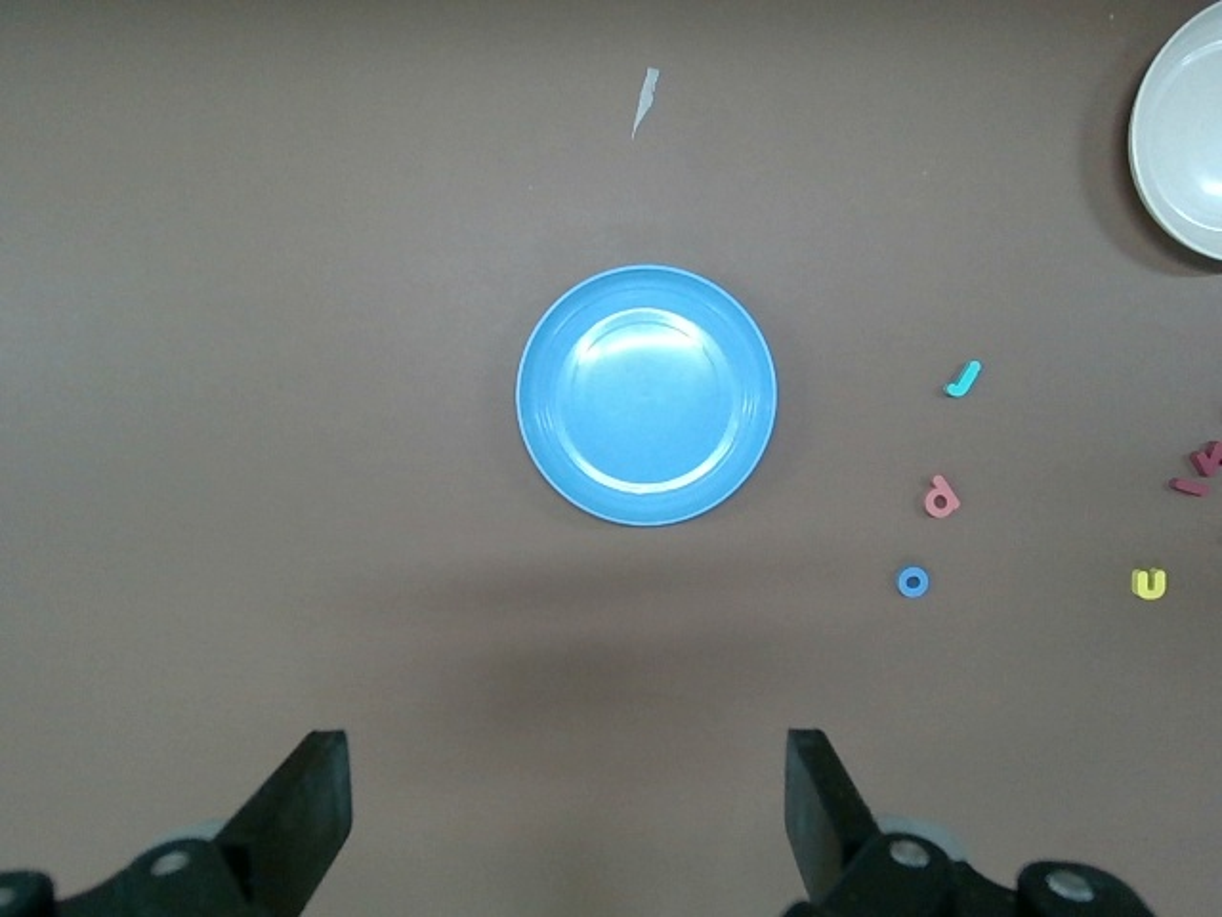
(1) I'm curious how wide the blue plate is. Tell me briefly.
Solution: Width-wise, the blue plate comes in at 19.7 cm.
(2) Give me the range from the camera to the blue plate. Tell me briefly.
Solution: In camera coordinates, the blue plate has a depth of 58.2 cm.
